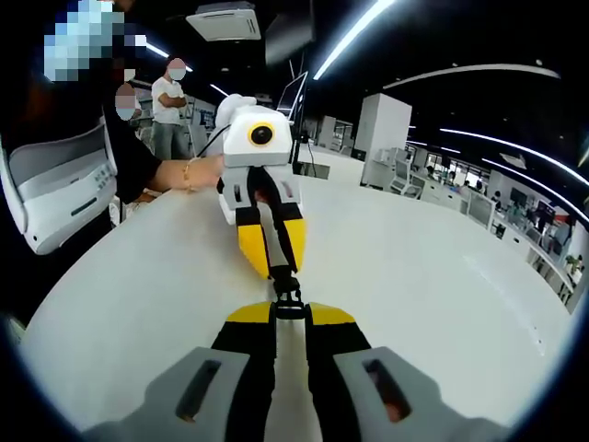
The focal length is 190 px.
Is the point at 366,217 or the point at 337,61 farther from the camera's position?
the point at 337,61

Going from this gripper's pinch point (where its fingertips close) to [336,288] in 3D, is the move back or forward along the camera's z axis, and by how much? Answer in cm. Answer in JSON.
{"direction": "forward", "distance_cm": 5.0}

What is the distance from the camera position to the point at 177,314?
0.115 m

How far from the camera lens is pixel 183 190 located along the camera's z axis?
13.69 inches

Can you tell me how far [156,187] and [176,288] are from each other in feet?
1.014

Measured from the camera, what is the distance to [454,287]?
0.622ft

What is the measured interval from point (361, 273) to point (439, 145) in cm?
587.6

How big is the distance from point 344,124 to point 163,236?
18.890ft

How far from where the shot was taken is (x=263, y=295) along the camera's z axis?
0.156m

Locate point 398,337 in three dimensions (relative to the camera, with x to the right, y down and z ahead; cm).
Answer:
(8.8, 10.0, 12.4)

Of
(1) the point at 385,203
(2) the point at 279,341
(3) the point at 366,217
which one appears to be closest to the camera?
(2) the point at 279,341

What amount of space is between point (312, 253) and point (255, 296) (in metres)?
0.096

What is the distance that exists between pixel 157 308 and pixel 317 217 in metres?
0.275

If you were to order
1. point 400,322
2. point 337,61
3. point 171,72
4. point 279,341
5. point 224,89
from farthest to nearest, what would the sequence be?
point 224,89 > point 337,61 > point 171,72 > point 400,322 > point 279,341

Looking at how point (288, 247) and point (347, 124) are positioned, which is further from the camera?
point (347, 124)

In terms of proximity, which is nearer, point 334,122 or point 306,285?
point 306,285

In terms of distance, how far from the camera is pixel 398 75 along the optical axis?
103.72 inches

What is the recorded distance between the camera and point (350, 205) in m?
0.433

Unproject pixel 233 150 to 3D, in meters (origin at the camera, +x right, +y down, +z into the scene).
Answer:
(-0.059, -0.067, 0.177)

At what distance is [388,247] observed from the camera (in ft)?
0.900

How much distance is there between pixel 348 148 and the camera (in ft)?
16.507

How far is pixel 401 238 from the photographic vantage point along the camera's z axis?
1.027ft

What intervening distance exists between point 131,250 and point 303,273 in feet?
0.633

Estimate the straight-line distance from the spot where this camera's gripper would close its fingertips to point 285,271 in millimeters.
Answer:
36

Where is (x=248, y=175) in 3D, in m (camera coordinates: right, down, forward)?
(-0.047, -0.046, 0.198)

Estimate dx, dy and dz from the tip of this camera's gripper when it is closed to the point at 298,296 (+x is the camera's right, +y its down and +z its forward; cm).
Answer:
(-0.7, 0.3, 1.0)

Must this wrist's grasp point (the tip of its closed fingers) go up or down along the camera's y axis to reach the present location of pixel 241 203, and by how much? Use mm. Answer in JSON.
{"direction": "up", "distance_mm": 71}
